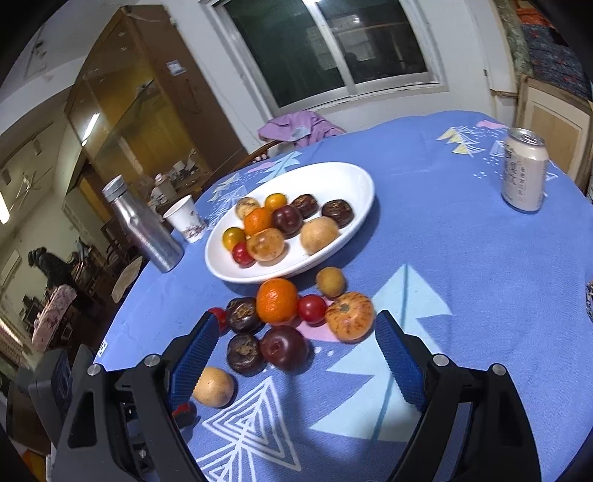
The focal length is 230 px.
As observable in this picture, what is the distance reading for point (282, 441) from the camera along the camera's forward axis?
0.441ft

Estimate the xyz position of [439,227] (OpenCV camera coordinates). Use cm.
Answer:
(15.9, -2.9, 22.0)

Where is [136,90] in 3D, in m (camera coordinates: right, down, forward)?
(-0.938, -0.947, 0.817)

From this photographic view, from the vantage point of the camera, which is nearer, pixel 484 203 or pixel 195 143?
pixel 484 203

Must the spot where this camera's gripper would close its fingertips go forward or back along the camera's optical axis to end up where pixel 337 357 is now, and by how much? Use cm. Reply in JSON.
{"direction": "forward", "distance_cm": 4.5}

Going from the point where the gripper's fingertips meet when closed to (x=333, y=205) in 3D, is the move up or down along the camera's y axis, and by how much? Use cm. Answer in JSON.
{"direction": "up", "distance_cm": 9.4}

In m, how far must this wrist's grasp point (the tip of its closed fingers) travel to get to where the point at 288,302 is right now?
0.07

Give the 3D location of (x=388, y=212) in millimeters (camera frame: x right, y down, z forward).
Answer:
(115, -51, 271)

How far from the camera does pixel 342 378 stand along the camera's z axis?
158 millimetres

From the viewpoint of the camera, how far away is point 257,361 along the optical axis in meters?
0.18

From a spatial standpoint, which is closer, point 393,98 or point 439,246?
point 439,246

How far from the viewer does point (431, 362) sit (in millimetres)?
68

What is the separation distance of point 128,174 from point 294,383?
2055 millimetres

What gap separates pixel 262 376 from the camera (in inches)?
7.33

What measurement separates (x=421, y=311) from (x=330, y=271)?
92 mm

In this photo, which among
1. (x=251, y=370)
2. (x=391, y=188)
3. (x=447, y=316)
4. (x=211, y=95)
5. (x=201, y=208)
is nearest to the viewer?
(x=447, y=316)

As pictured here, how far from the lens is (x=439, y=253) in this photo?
0.20m

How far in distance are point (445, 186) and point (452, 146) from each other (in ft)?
0.45

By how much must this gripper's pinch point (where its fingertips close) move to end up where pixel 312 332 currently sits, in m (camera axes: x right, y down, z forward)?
(0.012, 0.037, 0.072)

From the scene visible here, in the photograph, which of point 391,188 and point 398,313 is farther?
point 391,188

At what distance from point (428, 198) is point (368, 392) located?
24.0 cm

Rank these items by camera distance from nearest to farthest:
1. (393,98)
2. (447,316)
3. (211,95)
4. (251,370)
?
(447,316) < (251,370) < (393,98) < (211,95)

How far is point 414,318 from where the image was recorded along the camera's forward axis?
168mm

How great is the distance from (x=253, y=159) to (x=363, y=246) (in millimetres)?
1084

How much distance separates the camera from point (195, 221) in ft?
1.43

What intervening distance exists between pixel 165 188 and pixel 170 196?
0.208 feet

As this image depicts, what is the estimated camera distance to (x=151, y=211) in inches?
14.76
